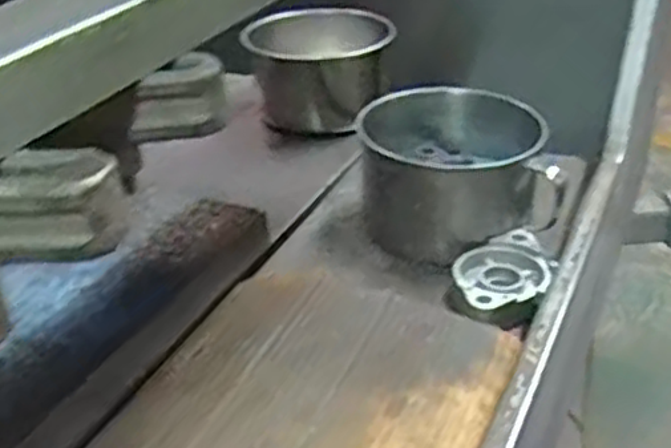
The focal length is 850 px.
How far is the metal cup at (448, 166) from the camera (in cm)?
64.1
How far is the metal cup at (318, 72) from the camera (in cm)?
85.8
